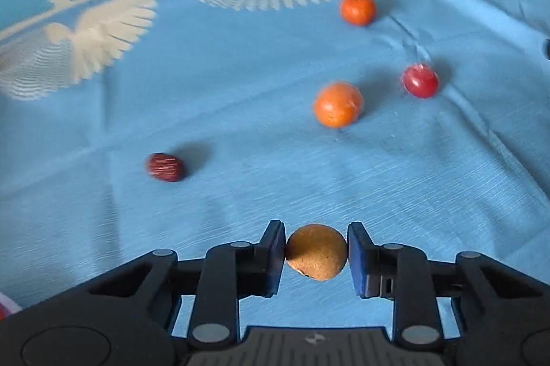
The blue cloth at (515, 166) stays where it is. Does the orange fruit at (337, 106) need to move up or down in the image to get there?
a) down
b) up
a) down
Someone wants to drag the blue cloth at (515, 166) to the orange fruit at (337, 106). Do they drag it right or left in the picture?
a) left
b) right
a) left
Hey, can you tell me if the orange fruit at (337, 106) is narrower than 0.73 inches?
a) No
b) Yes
a) No
